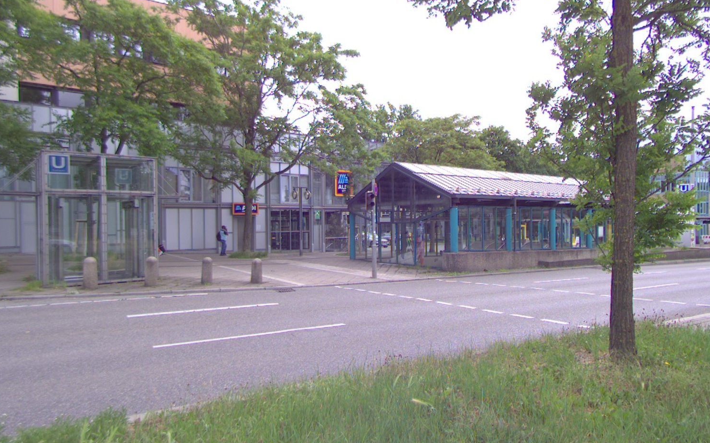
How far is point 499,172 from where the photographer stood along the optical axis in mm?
24770

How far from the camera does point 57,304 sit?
9.95 m

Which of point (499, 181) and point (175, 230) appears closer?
point (499, 181)

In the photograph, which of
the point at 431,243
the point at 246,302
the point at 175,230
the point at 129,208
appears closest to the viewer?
the point at 246,302

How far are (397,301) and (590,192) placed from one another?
19.0 ft

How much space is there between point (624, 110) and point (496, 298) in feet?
21.5

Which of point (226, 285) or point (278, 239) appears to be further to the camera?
point (278, 239)

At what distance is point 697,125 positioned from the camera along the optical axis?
471 centimetres

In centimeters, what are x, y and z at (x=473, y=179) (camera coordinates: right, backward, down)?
(543, -2148, -185)

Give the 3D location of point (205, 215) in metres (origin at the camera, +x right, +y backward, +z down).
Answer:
(-9.27, -29.23, -0.36)

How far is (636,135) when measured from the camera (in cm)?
431

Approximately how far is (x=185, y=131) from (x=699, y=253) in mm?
31816

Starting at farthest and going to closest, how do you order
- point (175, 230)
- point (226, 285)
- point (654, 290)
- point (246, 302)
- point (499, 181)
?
point (175, 230)
point (499, 181)
point (226, 285)
point (654, 290)
point (246, 302)

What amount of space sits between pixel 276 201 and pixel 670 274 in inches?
903

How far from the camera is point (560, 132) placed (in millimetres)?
5445

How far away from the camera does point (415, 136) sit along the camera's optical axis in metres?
33.7

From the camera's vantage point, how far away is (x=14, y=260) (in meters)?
18.4

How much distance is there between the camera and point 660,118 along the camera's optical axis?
16.2 ft

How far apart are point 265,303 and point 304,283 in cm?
428

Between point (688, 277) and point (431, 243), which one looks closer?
point (688, 277)

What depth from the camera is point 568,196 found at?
488 centimetres

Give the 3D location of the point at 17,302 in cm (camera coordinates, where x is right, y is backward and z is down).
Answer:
(-740, -1044, 170)

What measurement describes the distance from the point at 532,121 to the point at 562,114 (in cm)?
58
